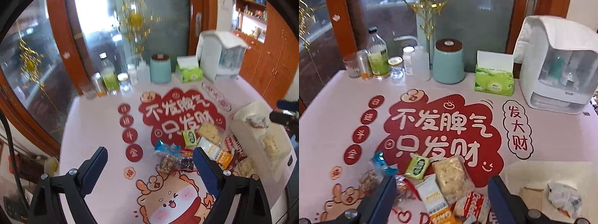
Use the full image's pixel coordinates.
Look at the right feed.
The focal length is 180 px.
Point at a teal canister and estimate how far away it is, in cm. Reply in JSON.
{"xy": [449, 63], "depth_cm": 54.0}
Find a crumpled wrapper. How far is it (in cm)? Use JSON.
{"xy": [565, 196], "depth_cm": 29.1}
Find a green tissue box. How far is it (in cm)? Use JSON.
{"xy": [494, 79], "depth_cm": 53.5}
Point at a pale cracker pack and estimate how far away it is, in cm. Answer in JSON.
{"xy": [452, 178], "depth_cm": 35.9}
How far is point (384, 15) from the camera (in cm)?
52.8
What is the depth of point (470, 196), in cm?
35.2
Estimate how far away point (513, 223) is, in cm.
7.2
